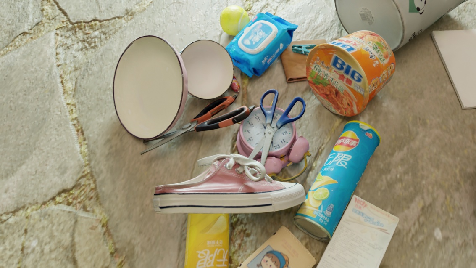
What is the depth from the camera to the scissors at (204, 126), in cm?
71.7
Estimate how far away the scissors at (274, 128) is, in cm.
67.9
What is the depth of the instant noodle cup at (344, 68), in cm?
74.8
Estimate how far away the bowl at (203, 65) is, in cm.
77.0
